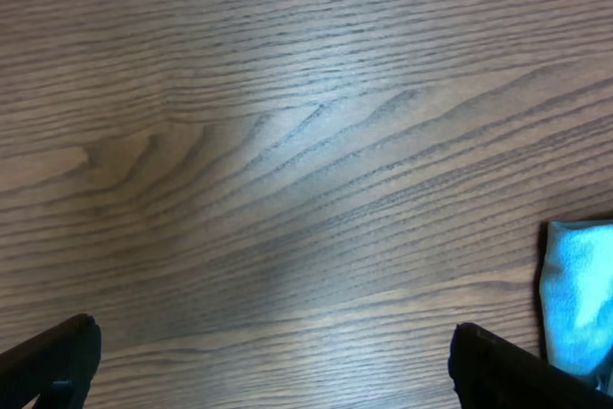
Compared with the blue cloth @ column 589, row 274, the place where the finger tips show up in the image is lower.
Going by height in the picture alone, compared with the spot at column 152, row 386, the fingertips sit higher.
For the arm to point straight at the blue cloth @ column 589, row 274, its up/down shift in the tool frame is 61 mm down.
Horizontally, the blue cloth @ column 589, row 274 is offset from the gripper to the right.
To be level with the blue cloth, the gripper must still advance 108 mm.
